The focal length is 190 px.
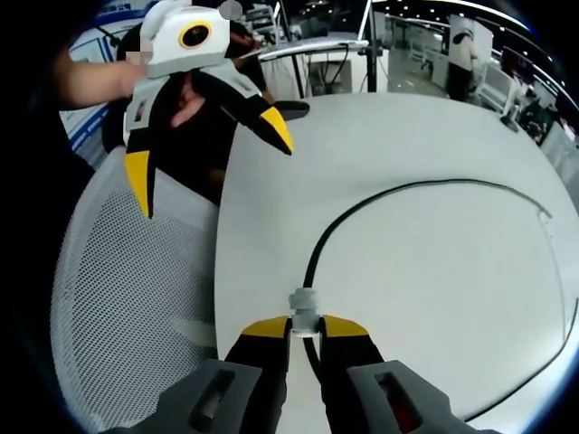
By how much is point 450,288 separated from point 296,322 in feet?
0.540

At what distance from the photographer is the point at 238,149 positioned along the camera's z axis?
1.061ft

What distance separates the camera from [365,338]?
0.241ft

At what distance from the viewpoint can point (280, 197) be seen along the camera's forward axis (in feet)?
0.796

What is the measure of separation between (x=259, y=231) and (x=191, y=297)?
0.119 meters

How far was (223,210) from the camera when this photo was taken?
0.248 meters

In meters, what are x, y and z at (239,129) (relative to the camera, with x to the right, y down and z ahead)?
(-0.129, -0.208, 0.371)

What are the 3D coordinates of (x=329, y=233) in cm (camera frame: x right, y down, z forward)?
(3.4, 1.0, 20.1)

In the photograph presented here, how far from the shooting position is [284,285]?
0.182 m

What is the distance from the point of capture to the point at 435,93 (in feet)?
6.390

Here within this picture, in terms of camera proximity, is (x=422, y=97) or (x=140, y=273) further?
(x=422, y=97)

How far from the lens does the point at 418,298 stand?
149 millimetres

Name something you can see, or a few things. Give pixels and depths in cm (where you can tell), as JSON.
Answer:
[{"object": "gland", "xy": [305, 303], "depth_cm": 11.1}, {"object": "cable", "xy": [355, 208]}]

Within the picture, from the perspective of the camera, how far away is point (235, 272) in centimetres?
19.7

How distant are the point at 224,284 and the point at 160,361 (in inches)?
5.16

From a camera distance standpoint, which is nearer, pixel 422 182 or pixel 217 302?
pixel 217 302

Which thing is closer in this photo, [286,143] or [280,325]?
[280,325]

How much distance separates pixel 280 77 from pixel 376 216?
5.697 ft
